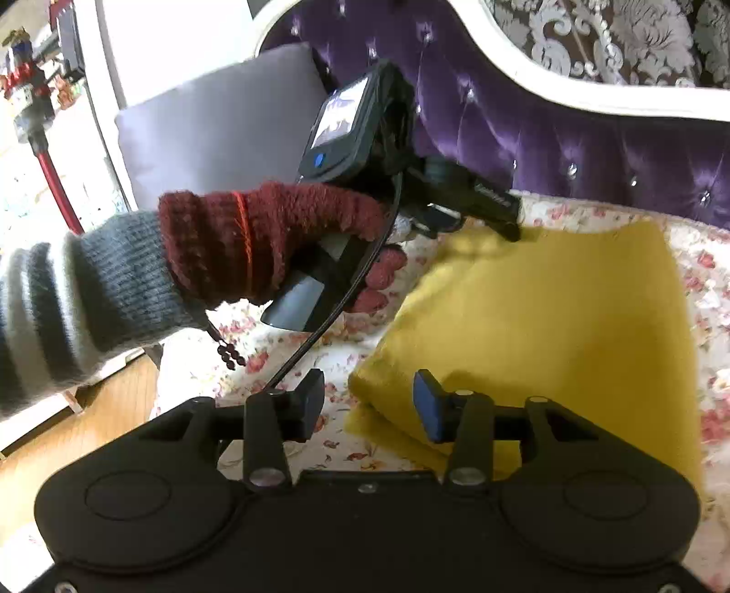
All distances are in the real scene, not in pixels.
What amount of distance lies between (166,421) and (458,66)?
565 millimetres

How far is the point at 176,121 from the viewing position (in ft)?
1.289

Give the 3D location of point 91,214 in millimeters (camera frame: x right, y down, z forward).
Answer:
(-915, -273, 828)

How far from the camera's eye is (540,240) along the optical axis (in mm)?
250

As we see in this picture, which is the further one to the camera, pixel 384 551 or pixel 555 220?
pixel 555 220

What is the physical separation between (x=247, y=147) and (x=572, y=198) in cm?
45.5

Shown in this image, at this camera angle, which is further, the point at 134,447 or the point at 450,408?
the point at 450,408

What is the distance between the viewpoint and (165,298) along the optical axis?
0.156 m

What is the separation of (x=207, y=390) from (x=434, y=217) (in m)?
0.240

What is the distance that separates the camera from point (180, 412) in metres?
0.076

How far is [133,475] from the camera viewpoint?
48mm

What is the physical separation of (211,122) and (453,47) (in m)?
0.388

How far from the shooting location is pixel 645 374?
0.479 feet

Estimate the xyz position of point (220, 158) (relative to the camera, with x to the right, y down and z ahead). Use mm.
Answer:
(-202, -190, 411)

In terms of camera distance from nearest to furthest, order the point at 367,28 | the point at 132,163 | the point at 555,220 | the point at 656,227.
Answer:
1. the point at 656,227
2. the point at 555,220
3. the point at 132,163
4. the point at 367,28

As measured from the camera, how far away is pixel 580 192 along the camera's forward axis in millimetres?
376

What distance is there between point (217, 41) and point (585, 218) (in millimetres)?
813

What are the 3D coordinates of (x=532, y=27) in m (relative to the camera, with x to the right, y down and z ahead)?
(0.237, -0.388, 0.330)

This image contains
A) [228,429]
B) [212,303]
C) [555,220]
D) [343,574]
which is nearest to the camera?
[343,574]

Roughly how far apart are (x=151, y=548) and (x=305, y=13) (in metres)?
0.742

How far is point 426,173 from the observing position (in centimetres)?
19.5

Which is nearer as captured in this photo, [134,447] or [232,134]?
[134,447]

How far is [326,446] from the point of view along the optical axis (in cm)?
17.2
